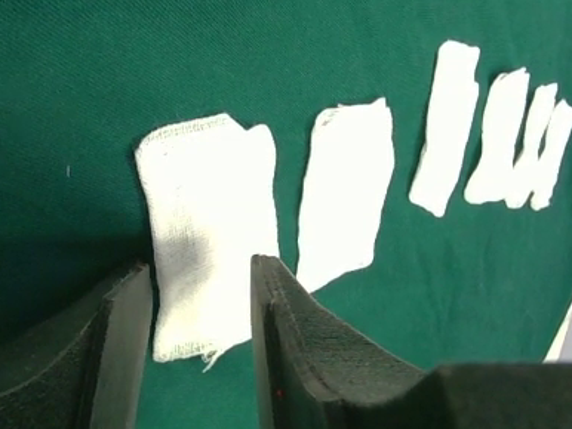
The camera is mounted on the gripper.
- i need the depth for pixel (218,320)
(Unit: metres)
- Maybe 0.174 metres.
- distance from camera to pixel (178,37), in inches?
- Maybe 5.2 inches.
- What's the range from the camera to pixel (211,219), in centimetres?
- Around 15.8 centimetres.
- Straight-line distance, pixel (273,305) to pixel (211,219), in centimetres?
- It comes to 5.7 centimetres.
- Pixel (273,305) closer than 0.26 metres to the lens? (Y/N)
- Y
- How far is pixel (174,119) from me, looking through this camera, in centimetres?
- It's about 13.8 centimetres away.
